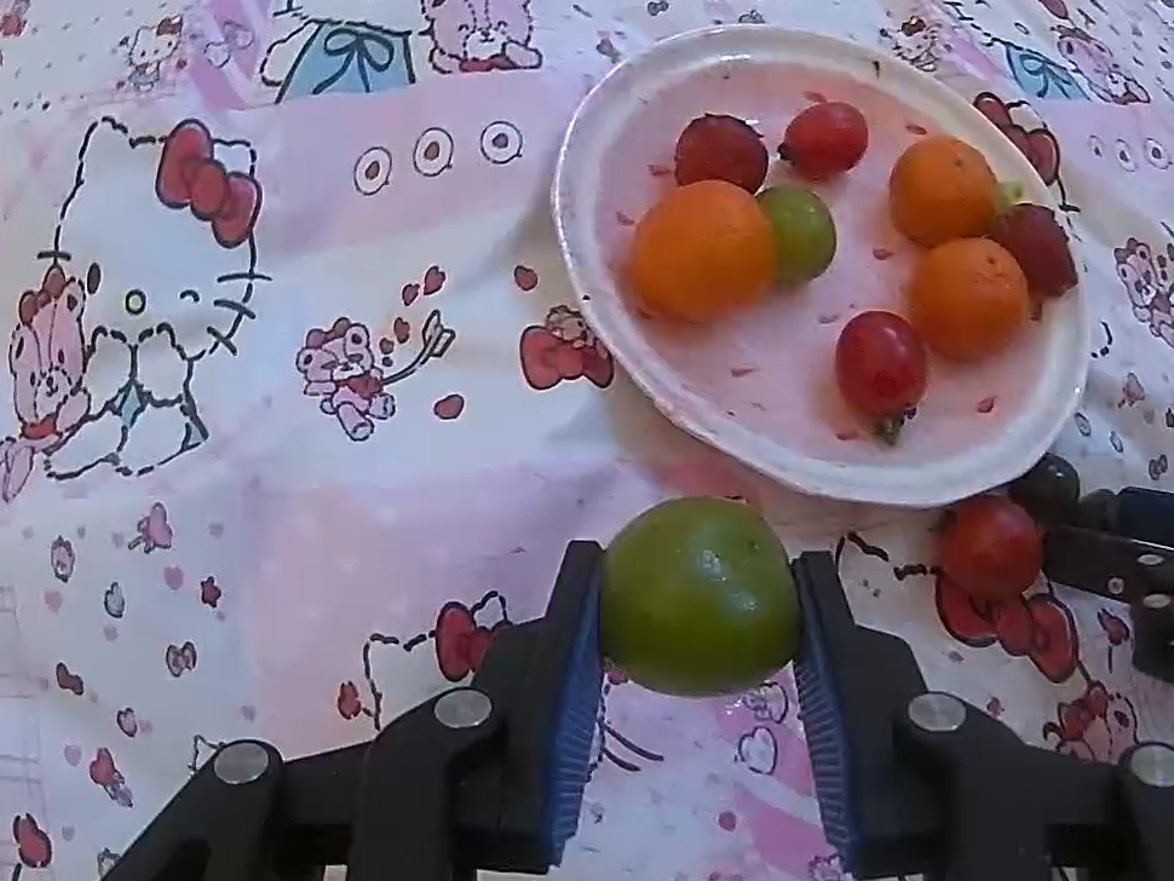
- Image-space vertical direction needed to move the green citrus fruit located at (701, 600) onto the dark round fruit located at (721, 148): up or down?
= up
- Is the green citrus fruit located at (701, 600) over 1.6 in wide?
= No
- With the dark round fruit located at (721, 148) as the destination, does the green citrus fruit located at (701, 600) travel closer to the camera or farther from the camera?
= farther
